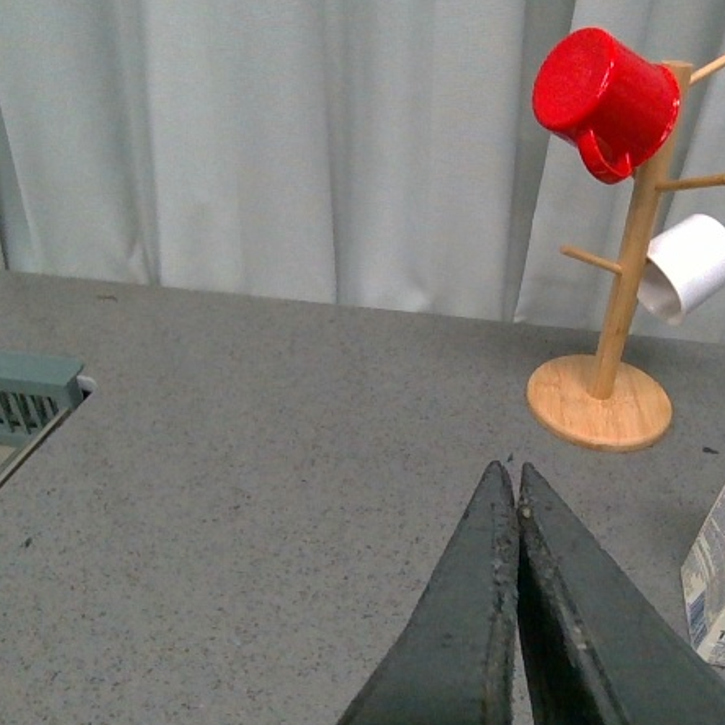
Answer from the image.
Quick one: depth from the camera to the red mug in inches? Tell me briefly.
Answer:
Estimated at 15.3 in.
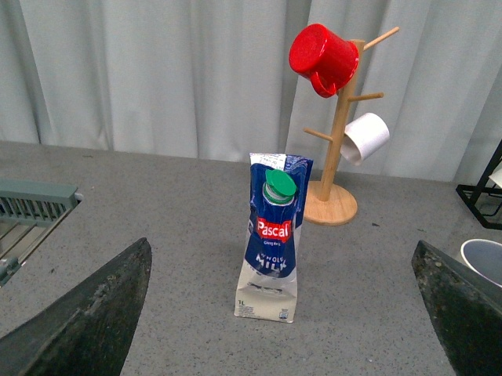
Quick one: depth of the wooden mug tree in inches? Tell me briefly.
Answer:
Estimated at 23.2 in.
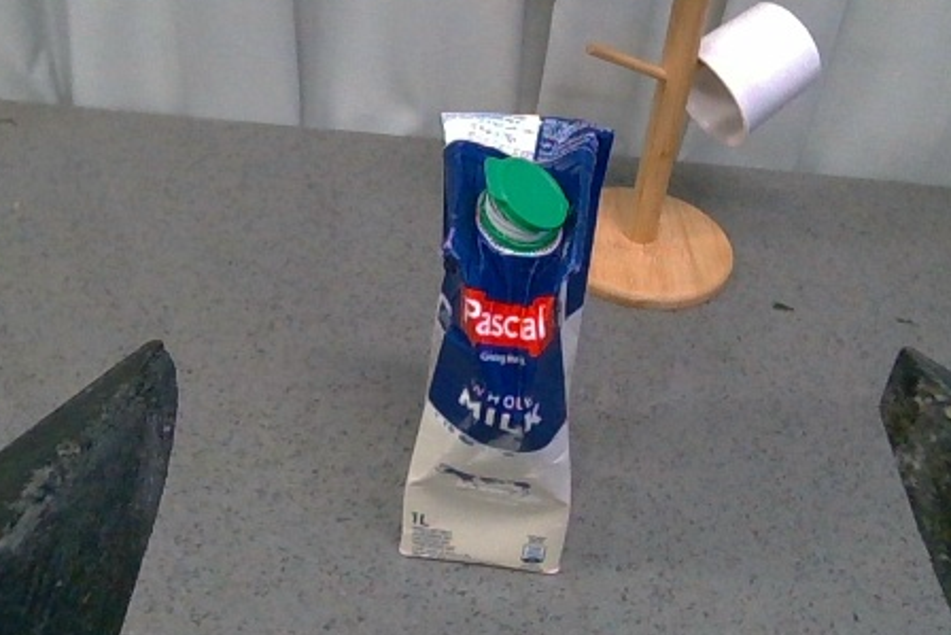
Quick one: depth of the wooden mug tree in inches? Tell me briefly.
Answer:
Estimated at 23.1 in.
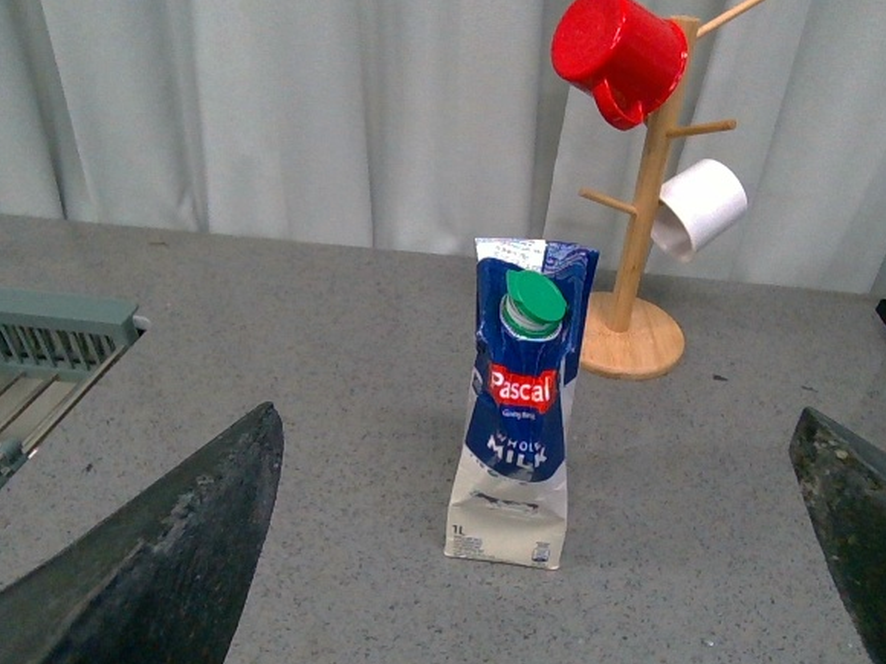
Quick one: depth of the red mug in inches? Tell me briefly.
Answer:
Estimated at 15.6 in.
